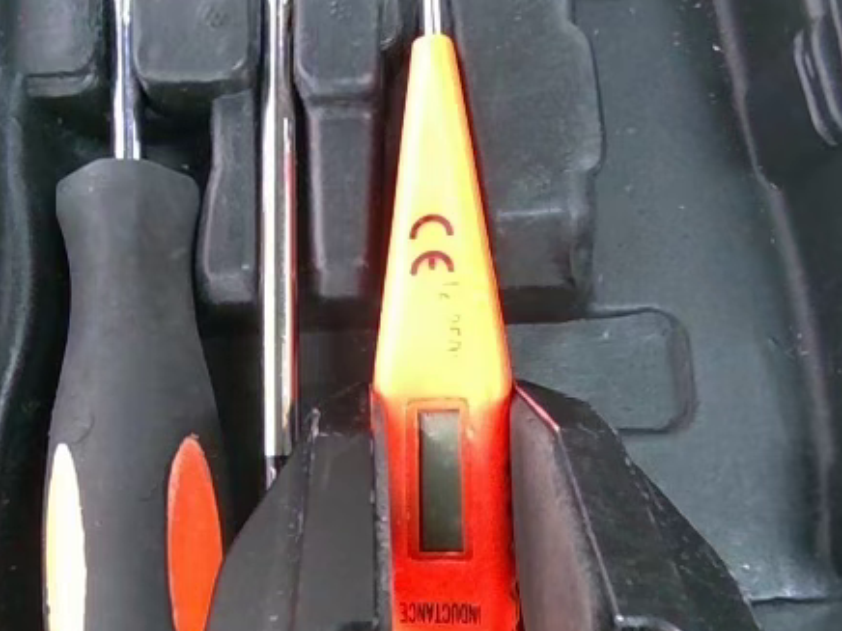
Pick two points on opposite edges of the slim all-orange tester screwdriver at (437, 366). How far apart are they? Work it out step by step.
Actual size ≈ 1.7 cm
Endpoints: (375, 368), (510, 364)
Size in the image = √((510 - 375)² + (368 - 364)²) = 135 px
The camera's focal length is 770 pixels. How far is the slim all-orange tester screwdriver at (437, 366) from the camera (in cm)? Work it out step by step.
Distance = focal length × actual size / size in the image = 770 × 1.7 / 135 = 9.7 cm
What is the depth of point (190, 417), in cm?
9.8
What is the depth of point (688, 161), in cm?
12.2
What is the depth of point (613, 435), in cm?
8.3
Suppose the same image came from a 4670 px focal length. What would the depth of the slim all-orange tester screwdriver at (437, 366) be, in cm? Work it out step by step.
Distance = focal length × actual size / size in the image = 4670 × 1.7 / 135 = 58.8 cm
